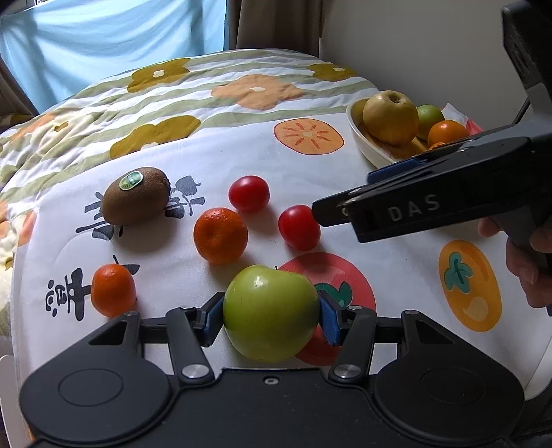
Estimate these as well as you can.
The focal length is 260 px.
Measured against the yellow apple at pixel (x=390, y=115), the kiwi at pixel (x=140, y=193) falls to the left in the image.
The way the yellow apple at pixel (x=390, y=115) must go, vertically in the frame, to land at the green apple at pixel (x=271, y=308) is down.
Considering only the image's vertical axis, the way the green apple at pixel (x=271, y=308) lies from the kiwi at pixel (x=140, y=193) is down.
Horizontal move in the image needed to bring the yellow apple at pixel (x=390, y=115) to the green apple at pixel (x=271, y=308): left.
